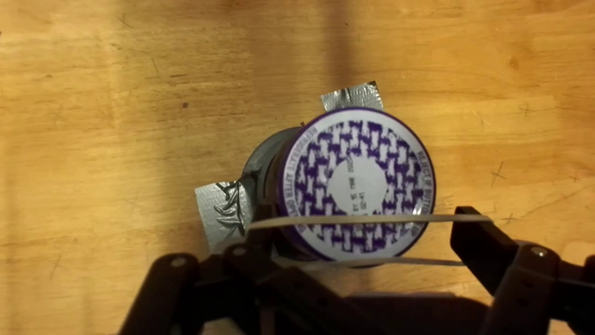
**Question:** What depth would a depth sensor at the camera report for the spot at pixel [244, 251]? Tell me briefly.
**Answer:** About 11 cm.

**Question:** What depth would a depth sensor at the camera report for the spot at pixel [331, 94]? Tell me briefly.
**Answer:** About 28 cm.

**Question:** What depth would a depth sensor at the camera report for the spot at pixel [108, 212]? Tell me briefly.
**Answer:** About 25 cm.

**Question:** What depth would a depth sensor at the camera report for the spot at pixel [65, 184]? Tell me briefly.
**Answer:** About 25 cm.

**Question:** What depth would a depth sensor at the camera report for the spot at pixel [391, 253]? Tell me briefly.
**Answer:** About 14 cm.

**Question:** What depth would a depth sensor at the camera report for the spot at pixel [360, 77]? Tell me briefly.
**Answer:** About 28 cm.

**Question:** how far away is the spot at pixel [546, 24] from the camera in this shot
Tell me briefly.
**Answer:** 31 cm.

